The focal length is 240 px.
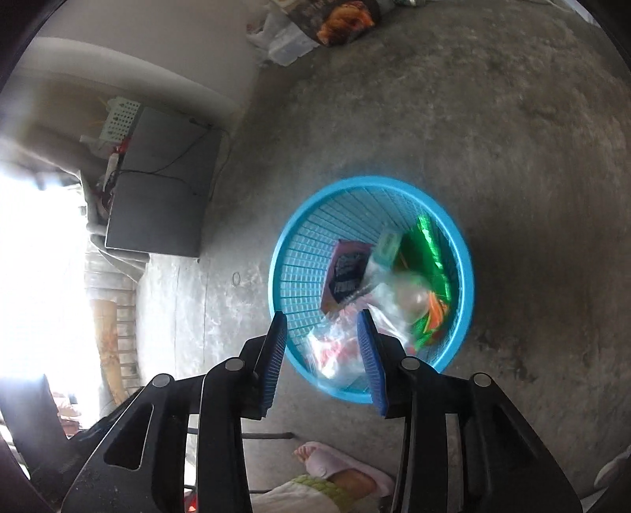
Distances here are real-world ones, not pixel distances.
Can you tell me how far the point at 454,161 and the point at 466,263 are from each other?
0.290 m

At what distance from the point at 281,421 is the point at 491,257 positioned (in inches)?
24.96

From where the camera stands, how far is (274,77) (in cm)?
73.5

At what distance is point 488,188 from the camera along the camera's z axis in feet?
1.106

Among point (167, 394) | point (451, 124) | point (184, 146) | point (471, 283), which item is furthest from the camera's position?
point (184, 146)

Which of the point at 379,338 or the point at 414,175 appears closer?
the point at 379,338

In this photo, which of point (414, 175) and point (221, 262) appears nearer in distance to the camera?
point (414, 175)

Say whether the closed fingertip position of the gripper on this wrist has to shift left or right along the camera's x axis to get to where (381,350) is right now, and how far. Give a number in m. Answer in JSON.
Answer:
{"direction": "right", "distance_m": 0.022}

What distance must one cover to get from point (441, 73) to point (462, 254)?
48.8 centimetres

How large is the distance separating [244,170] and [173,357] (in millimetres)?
955

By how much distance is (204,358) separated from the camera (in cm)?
78.4

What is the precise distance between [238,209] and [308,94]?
1.396 ft

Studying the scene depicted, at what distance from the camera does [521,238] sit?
0.300m

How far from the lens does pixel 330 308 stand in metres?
0.346

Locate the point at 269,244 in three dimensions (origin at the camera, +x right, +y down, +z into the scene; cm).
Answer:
(-13.7, -4.3, 62.2)

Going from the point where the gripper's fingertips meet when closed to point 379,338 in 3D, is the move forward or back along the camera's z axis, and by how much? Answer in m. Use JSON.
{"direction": "back", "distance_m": 0.033}

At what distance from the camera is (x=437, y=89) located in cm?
39.0

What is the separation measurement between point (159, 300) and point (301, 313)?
1.209 meters

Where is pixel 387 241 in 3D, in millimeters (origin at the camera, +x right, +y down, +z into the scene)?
(87, -27, 320)

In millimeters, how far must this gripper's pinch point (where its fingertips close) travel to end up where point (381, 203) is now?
203

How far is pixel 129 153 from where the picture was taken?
56.7 cm

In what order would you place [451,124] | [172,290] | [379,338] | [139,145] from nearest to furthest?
[379,338] → [451,124] → [139,145] → [172,290]

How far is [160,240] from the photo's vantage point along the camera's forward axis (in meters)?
0.716

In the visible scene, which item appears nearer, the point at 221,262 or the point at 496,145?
the point at 496,145

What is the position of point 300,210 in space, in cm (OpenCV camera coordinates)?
(-2.9, -6.5, 30.9)

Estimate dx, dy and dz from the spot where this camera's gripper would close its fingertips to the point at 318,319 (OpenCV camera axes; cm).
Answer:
(-0.7, 4.4, 19.6)

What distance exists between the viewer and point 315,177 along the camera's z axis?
21.98 inches
